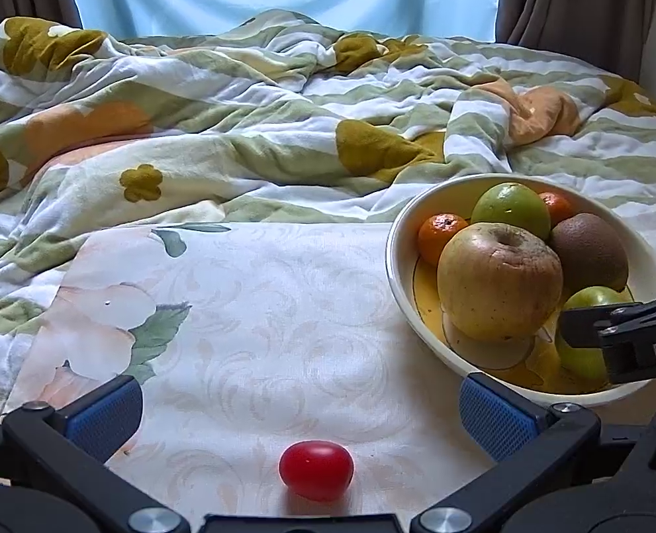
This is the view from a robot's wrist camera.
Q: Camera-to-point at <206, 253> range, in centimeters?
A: 34 cm
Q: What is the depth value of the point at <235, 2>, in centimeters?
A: 129 cm
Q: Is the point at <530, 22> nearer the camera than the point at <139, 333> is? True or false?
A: False
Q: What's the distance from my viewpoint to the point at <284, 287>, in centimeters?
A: 31 cm
